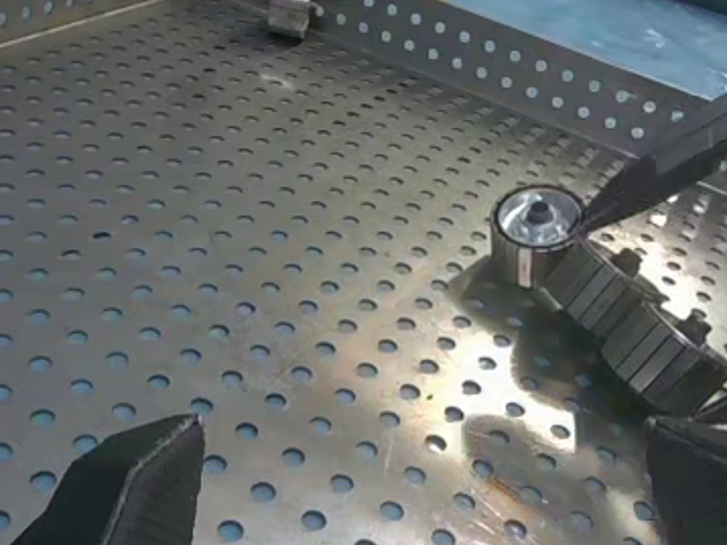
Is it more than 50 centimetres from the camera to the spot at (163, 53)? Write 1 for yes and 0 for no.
0
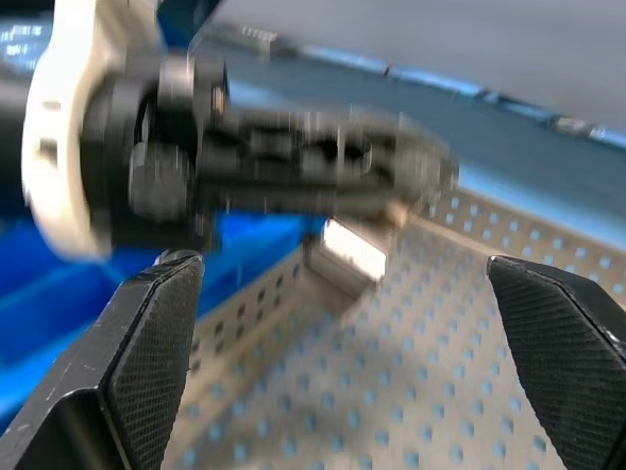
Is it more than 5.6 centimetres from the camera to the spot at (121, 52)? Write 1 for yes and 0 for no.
1
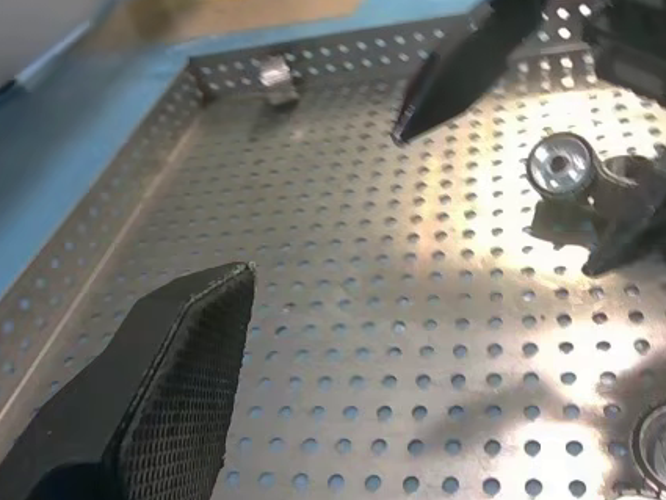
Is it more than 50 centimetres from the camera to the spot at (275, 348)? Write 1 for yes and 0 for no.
0
